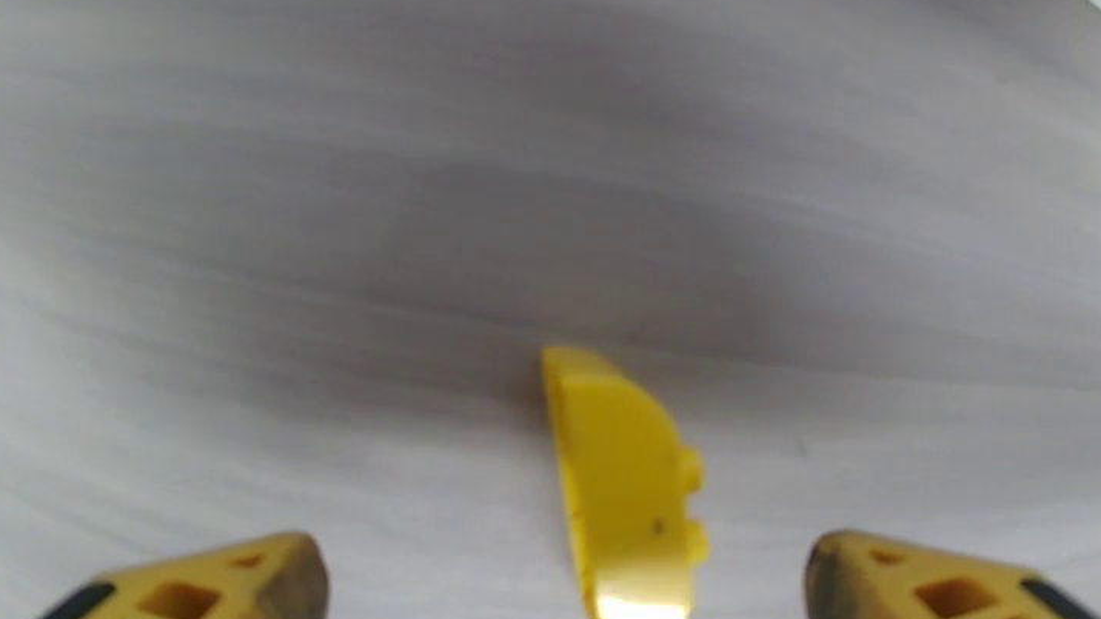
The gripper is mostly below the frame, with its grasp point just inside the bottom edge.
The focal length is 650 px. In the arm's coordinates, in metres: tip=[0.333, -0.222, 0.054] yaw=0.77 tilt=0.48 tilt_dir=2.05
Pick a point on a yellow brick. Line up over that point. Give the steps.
Yellow brick: pixel (624, 511)
Where the gripper would land: (532, 481)
Gap right in the picture ≈ 0.013 m
Gap up in the picture ≈ 0.004 m
Picture right, in the arm's axes = (cos(yaw), sin(yaw)) = (cos(0.77), sin(0.77)) = (0.718, 0.696)
Picture up, in the arm's axes = (-sin(yaw), cos(yaw)) = (-0.696, 0.718)
Move = gap right × picture right + gap up × picture up = 0.013 × (0.718, 0.696) + 0.004 × (-0.696, 0.718) = (0.007, 0.012) m
Target = tip + move = (0.333, -0.222) + (0.007, 0.012) = (0.340, -0.210) m
Length of the move = √(0.007² + 0.012²) = 0.014 m
Lined up to begin with (within 0.02 m)? 0.014 < 0.02, so yes
